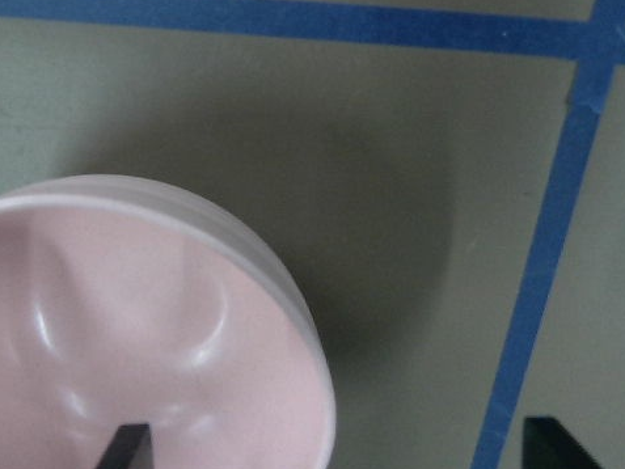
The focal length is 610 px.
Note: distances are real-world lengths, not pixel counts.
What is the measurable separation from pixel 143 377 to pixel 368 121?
11.7 centimetres

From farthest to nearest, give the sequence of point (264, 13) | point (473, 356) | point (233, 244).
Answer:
point (473, 356) → point (264, 13) → point (233, 244)

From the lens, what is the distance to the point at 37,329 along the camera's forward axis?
7.64 inches

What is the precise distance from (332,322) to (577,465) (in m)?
0.094

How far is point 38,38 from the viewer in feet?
0.537

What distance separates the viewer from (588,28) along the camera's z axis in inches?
6.36

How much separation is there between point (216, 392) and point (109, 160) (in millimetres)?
85

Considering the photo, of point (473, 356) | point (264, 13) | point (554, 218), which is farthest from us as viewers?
point (473, 356)

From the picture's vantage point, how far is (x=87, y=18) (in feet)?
0.529

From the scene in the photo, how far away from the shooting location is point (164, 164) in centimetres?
18.0

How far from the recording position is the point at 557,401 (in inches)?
8.57

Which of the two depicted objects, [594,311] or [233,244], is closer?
[233,244]

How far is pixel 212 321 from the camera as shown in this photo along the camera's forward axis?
0.656 feet

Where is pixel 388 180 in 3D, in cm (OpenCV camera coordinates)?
(2.2, -1.6, 18.1)

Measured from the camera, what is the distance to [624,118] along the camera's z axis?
172 mm

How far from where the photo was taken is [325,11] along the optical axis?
0.160 m

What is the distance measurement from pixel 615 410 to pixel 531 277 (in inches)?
2.57

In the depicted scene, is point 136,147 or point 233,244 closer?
point 233,244

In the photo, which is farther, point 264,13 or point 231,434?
point 231,434

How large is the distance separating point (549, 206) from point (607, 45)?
4.8cm

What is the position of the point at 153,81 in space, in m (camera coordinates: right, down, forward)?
(-0.045, -0.043, 0.169)

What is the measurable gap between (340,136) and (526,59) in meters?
0.054

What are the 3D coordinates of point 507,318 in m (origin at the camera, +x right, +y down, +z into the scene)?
(0.064, 0.028, 0.202)
